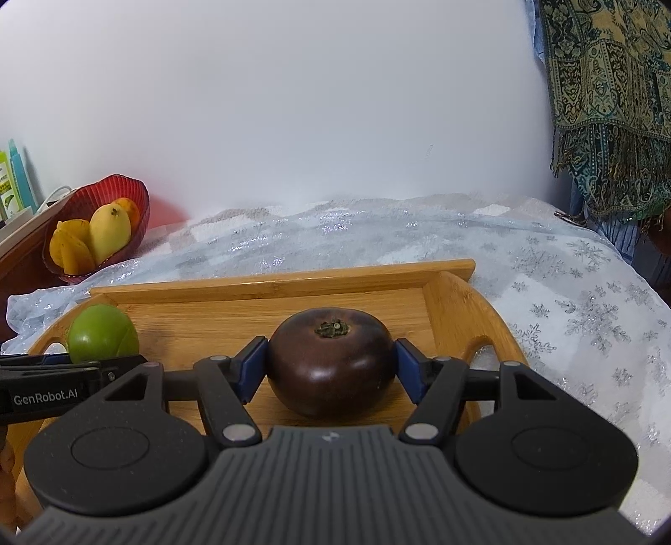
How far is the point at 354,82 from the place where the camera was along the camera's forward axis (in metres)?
0.433

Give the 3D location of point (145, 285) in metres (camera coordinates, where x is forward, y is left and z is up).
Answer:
(0.270, 0.184, -0.019)

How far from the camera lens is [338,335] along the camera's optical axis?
131mm

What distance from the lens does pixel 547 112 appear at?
42.3 cm

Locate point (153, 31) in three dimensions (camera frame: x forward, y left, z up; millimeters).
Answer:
(365, 314, 416)

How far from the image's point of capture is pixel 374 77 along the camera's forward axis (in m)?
0.427

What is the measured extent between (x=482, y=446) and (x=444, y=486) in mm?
14

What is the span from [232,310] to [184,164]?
0.392 meters

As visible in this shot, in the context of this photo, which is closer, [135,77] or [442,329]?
[442,329]

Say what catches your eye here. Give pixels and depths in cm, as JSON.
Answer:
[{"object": "mango", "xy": [110, 229], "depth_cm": 36.3}, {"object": "orange fruit", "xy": [129, 208], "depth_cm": 40.2}, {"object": "yellow star fruit", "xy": [71, 252], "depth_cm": 33.3}]

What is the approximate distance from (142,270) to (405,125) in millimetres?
446

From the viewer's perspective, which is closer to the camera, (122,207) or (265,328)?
(265,328)

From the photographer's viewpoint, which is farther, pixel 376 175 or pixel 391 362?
pixel 376 175

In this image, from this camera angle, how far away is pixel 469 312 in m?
0.177

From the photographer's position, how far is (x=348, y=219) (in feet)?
1.306

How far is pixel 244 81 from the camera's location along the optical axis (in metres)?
0.432

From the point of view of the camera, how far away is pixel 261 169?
20.27 inches

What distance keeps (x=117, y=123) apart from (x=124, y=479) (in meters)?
0.650
